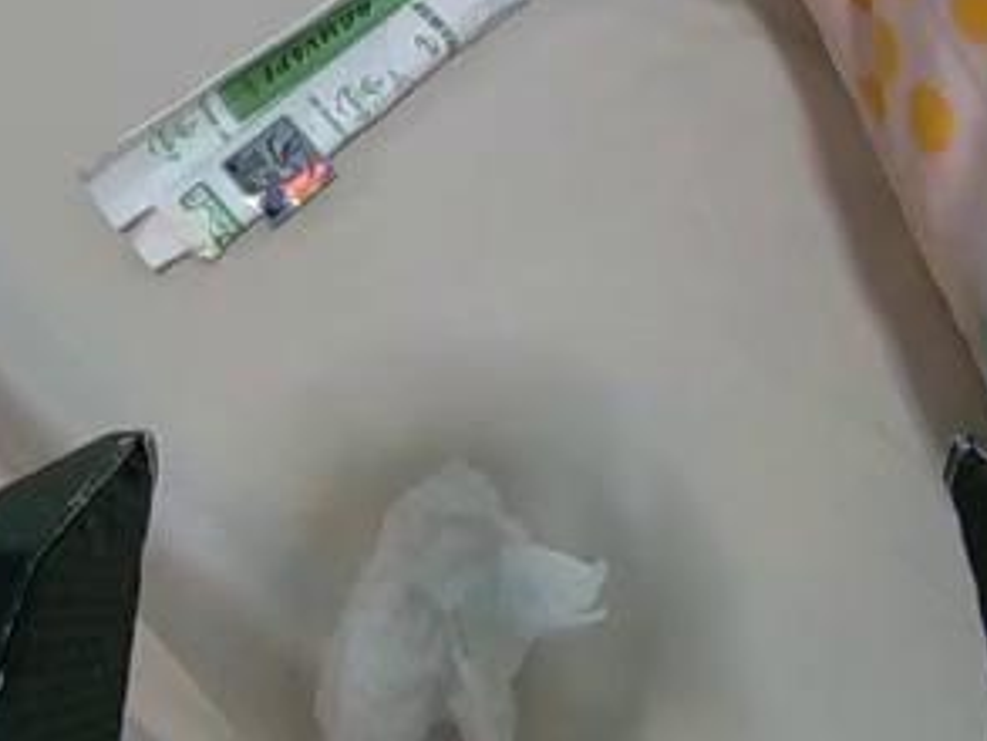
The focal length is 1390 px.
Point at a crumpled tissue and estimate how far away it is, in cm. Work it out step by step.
Position in the image: (453, 655)
Edge pixels: (351, 588), (512, 692)
Size in the image = √((512 - 351)² + (692 - 588)²) = 192 px
True size ≈ 4.7 cm
Depth = focal length · true size / size in the image = 1390 · 4.7 / 192 = 34.0 cm
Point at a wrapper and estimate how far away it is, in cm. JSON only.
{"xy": [311, 82], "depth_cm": 39.9}
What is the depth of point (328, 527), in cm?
35.1
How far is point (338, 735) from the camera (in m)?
0.327
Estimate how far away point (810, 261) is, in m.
0.368
